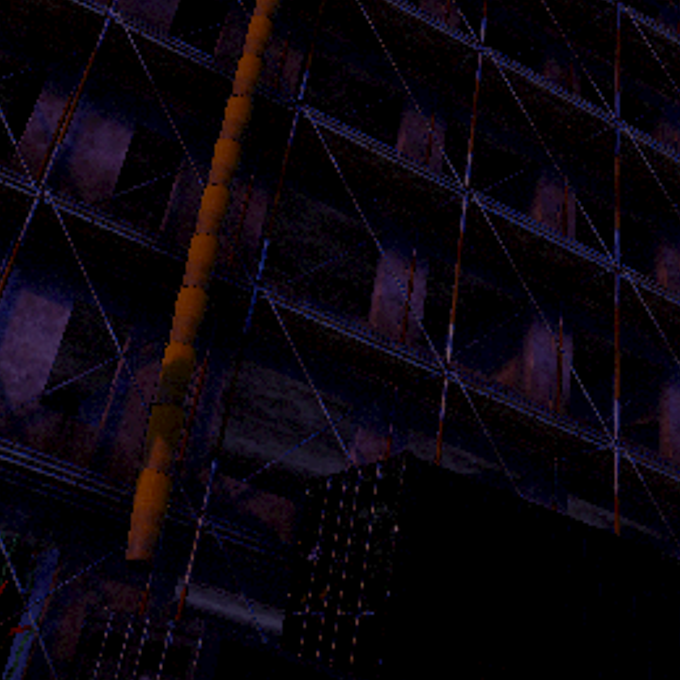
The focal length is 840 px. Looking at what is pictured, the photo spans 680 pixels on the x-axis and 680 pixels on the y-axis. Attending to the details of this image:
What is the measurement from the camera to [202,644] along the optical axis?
8.31 meters

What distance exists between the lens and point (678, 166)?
73.9 feet

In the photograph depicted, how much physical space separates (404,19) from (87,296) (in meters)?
9.90

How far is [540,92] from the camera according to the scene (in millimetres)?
20641

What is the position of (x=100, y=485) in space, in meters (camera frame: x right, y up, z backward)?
(-3.49, -2.09, -11.91)

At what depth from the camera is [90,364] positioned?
19.1 metres

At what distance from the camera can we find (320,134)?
52.5ft

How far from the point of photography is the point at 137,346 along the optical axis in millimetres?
14456

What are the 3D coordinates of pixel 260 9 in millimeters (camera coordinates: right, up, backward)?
(-1523, 6272, -15317)

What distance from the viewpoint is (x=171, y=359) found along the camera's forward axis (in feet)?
38.8

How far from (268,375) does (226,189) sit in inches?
168

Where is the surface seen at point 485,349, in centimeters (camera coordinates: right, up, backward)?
(335, -12, -2211)

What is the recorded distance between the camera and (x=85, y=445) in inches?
538

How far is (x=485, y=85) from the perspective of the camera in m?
20.6
